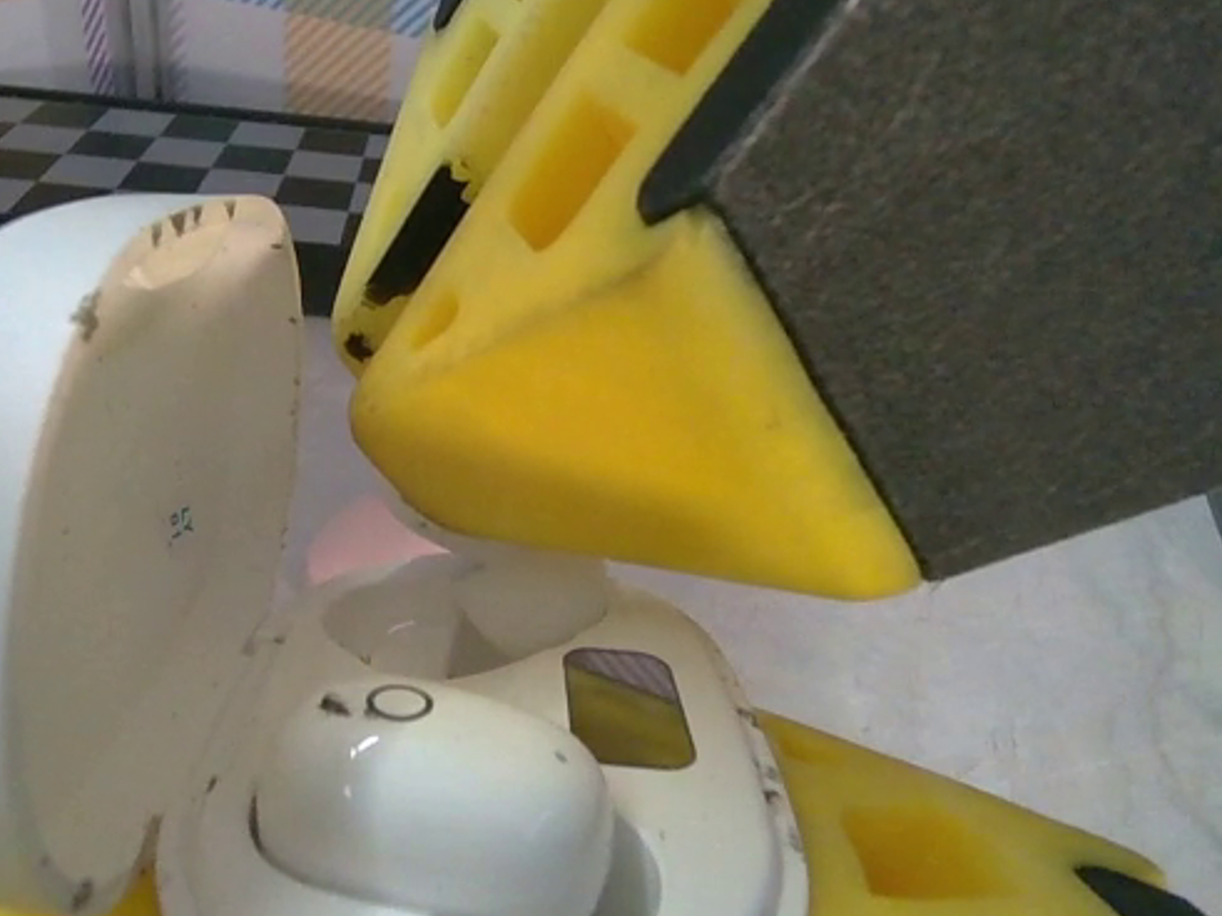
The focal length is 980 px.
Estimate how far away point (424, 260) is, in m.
0.085
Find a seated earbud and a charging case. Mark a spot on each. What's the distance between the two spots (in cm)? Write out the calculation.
Seated earbud: pixel (419, 807), depth ≈ 5.1 cm
Charging case: pixel (755, 832), depth ≈ 5.5 cm
Offset across the image ≈ 1.9 cm
Depth offset = 5.5 − 5.1 = 0.4 cm
Total distance = √(offset across the image² + depth offset²) = √(1.9² + 0.4²) = 1.9 cm
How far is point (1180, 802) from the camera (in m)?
0.300
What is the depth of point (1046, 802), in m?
0.295
